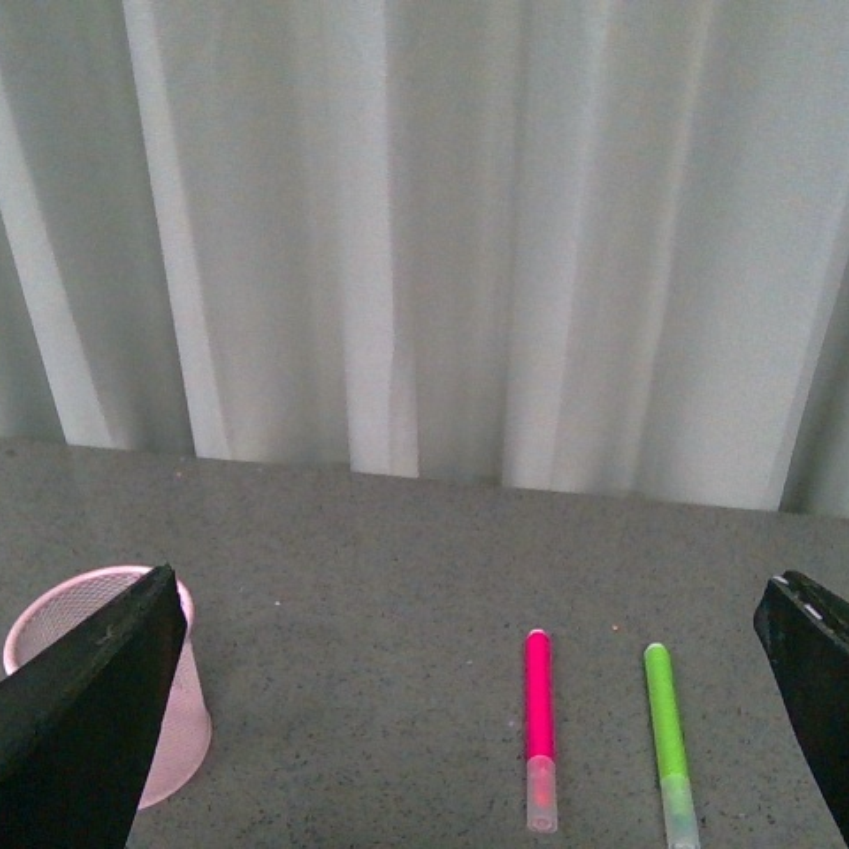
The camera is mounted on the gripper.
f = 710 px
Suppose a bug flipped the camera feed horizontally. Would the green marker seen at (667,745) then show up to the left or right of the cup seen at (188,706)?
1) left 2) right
1

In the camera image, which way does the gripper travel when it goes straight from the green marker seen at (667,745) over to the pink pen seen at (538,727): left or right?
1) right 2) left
2

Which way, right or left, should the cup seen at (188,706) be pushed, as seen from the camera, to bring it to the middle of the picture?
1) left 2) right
2

